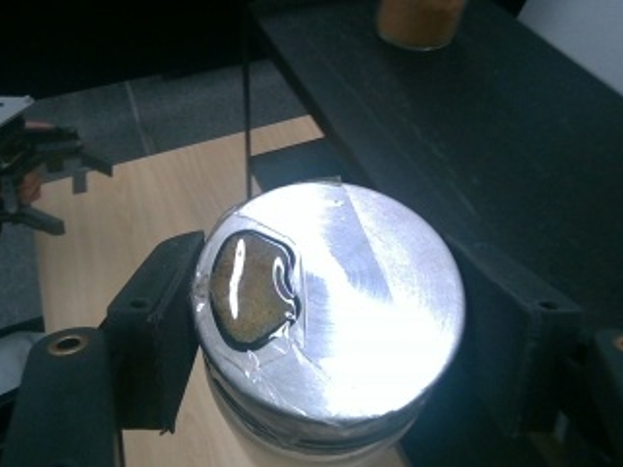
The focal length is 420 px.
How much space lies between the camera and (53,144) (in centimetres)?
59.4

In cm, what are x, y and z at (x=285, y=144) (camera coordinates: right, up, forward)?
(-5.3, 17.7, 84.3)

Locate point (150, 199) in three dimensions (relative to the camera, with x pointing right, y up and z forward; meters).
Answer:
(-0.291, 0.062, 0.748)

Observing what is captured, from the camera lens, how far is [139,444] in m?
0.514

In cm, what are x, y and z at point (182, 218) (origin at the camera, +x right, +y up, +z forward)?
(-22.7, 2.6, 72.8)

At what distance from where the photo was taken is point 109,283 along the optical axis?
0.645 metres

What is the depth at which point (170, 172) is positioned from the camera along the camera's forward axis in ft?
2.601

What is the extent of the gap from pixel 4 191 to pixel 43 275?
0.165 metres

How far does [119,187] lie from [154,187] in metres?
0.065

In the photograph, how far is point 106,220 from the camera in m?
0.714

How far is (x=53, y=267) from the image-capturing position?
2.138 feet

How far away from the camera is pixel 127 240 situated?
694mm

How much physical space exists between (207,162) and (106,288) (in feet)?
1.012

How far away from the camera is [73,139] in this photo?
0.622 m

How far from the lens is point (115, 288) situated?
0.640 metres

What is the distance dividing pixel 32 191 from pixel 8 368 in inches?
9.69
